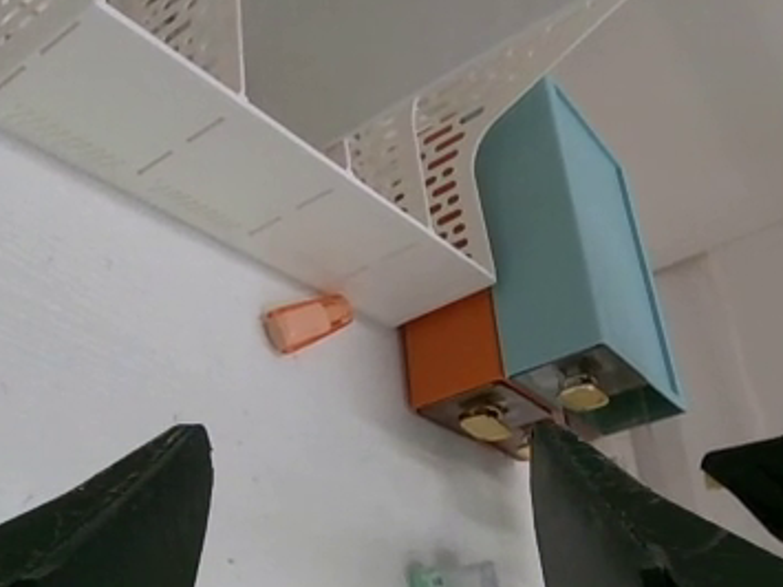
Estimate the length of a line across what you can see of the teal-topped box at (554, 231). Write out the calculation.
True size: about 25.3 cm
Edges: (520, 100), (607, 433)
Apparent size = sqrt((607 - 520)^2 + (433 - 100)^2) = 344 px
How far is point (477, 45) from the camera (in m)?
0.425
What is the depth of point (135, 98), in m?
0.377
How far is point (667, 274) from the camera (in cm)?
108.4
